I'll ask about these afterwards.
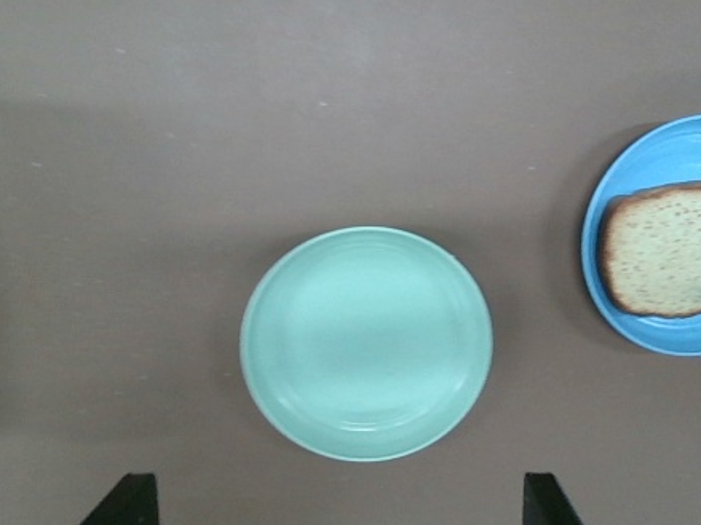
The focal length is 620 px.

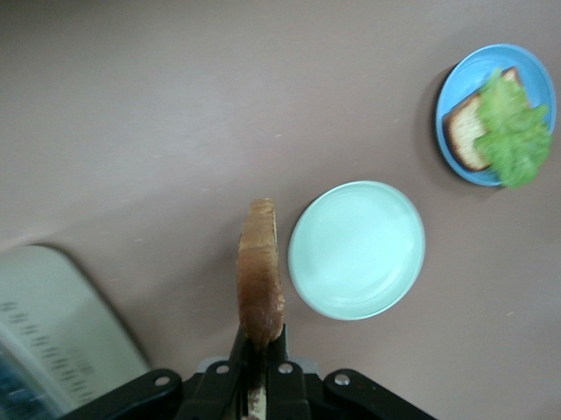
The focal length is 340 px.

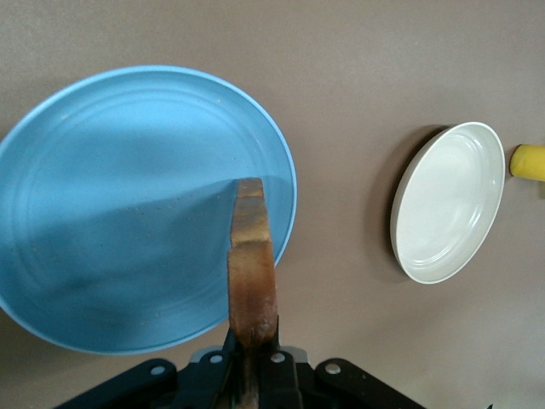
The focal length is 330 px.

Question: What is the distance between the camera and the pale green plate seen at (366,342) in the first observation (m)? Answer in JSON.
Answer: {"value_m": 0.516}

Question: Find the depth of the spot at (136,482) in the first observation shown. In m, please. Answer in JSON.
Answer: {"value_m": 0.148}

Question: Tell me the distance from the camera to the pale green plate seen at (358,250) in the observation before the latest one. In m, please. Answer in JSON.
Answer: {"value_m": 0.495}

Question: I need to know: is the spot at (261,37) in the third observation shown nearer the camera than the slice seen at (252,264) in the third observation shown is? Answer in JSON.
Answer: {"value": false}

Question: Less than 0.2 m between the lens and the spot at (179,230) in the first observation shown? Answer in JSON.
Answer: {"value": false}

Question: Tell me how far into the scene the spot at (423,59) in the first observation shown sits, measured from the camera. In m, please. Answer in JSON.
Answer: {"value_m": 0.472}

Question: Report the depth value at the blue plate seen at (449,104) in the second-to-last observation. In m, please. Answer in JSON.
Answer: {"value_m": 0.489}

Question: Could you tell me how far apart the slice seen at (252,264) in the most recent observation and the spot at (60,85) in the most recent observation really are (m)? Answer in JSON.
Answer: {"value_m": 0.164}

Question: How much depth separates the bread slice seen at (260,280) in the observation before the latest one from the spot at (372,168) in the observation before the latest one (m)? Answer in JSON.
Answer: {"value_m": 0.354}

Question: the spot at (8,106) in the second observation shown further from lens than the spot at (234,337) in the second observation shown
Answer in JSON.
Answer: {"value": false}

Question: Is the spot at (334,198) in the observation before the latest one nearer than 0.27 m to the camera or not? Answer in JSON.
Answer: {"value": false}

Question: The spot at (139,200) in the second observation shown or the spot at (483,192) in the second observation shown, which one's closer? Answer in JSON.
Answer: {"value": "spot at (139,200) in the second observation shown"}

